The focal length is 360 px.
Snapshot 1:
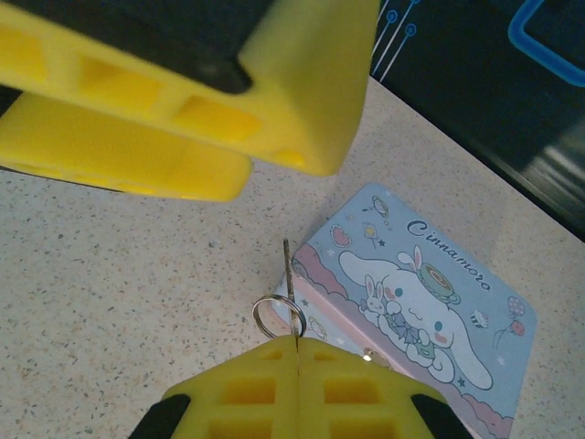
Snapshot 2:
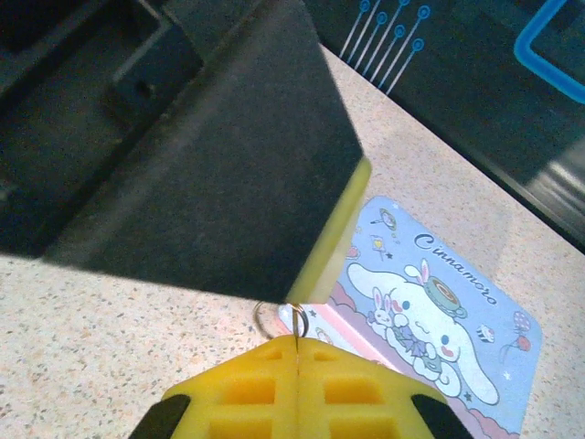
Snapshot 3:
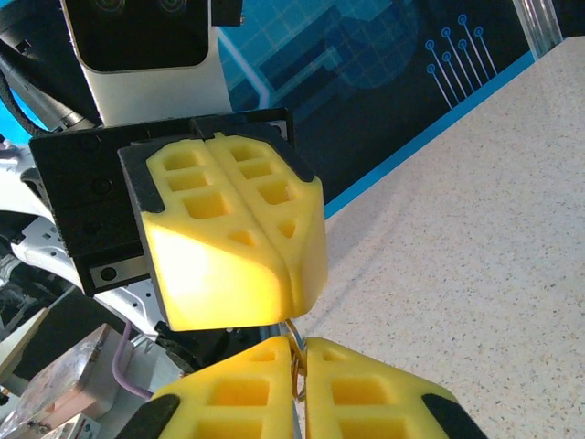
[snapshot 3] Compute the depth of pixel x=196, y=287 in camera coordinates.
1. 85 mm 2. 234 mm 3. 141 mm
1

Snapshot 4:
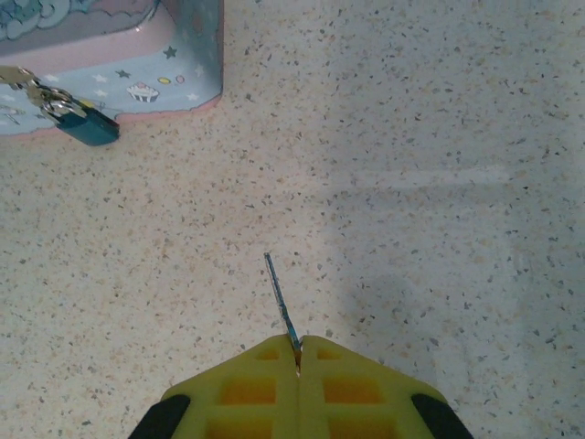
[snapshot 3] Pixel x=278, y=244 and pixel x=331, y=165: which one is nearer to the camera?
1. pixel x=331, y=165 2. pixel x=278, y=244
2

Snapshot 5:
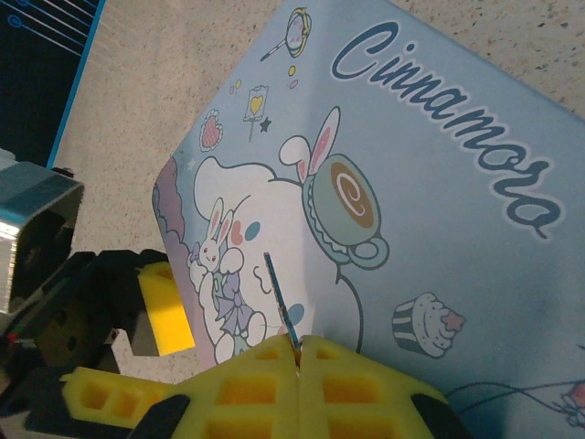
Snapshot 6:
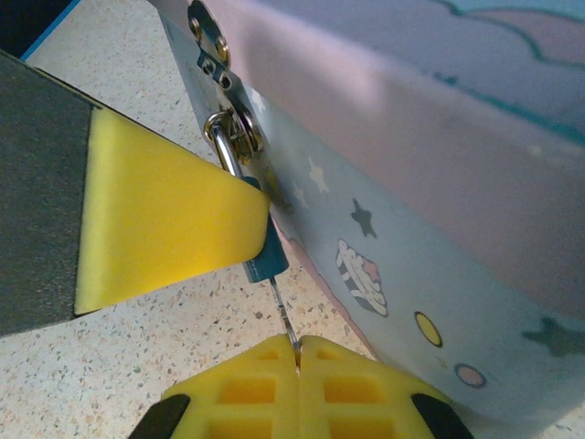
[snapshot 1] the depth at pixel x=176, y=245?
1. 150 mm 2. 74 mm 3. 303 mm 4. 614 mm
3

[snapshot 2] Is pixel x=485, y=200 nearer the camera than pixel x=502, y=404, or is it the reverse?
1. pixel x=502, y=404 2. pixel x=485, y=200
1

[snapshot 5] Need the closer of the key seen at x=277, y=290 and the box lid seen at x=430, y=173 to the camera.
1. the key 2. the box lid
2

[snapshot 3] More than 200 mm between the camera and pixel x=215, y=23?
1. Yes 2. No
2

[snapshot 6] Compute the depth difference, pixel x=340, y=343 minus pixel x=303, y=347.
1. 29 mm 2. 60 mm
2

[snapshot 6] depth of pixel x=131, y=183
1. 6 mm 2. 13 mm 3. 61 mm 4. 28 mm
3

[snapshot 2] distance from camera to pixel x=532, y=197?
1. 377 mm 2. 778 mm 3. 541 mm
3

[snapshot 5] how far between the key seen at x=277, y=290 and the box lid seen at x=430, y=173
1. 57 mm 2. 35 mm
1

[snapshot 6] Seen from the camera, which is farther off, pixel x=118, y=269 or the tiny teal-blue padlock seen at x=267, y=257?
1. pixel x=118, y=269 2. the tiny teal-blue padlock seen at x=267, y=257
2

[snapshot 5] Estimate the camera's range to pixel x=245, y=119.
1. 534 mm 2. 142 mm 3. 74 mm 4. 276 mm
2

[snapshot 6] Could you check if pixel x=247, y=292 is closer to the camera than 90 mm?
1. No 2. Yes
1

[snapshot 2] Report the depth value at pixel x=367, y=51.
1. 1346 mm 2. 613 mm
2

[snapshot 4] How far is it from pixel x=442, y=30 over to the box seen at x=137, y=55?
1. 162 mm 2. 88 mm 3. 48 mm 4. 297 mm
1

